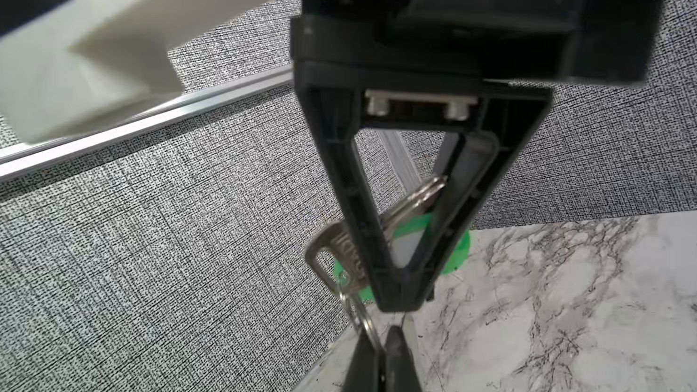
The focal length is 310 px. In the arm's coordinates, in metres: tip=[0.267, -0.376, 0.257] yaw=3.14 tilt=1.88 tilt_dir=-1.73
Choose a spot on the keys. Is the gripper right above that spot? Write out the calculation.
Keys: pixel (329, 251)
Going straight down, the gripper lands at: (375, 346)
Gap right in the picture ~ -0.005 m
Gap up in the picture ~ 0.017 m
Picture right, in the arm's axes = (cos(yaw), sin(yaw)) = (cos(3.14), sin(3.14)) = (-1.000, 0.002)
Picture up, in the arm's axes = (-sin(yaw), cos(yaw)) = (-0.002, -1.000)
Move = gap right * picture right + gap up * picture up = -0.005 * (-1.000, 0.002) + 0.017 * (-0.002, -1.000) = (0.005, -0.017) m
Goal = tip + move = (0.267, -0.376) + (0.005, -0.017) = (0.272, -0.393) m
Length of the move = sqrt(0.005**2 + (-0.017)**2) = 0.018 m
Lined up (within 0.02 m)? 0.018 < 0.02, so yes
